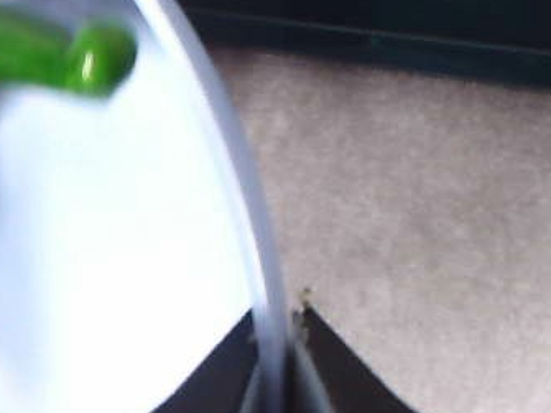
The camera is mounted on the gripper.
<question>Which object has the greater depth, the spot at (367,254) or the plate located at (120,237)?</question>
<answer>The spot at (367,254)</answer>
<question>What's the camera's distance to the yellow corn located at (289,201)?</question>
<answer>I'd need a view that shows the yellow corn, and this one doesn't.</answer>
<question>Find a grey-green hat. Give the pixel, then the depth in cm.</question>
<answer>There isn't a grey-green hat in this view.</answer>
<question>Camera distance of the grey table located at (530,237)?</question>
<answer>22.3 cm</answer>
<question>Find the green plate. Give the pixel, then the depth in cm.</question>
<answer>I don't see a green plate.</answer>
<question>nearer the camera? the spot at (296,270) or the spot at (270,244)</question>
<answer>The spot at (270,244)</answer>
